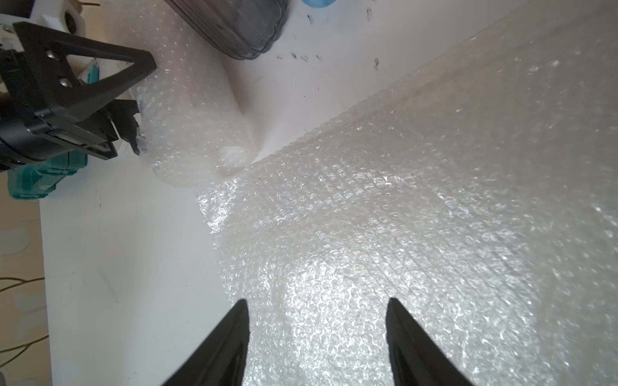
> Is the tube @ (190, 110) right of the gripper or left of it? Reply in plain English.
Going by the photo, left.
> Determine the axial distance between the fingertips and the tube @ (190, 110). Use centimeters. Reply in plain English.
The tube @ (190, 110): 15.0 cm.
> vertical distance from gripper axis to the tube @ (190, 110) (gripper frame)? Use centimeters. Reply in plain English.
Should be 5.9 cm up.
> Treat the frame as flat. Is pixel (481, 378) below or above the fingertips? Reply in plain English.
Pixel (481, 378) appears below the fingertips in the frame.
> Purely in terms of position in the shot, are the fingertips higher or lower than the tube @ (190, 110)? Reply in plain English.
In the shot, the fingertips appear lower than the tube @ (190, 110).
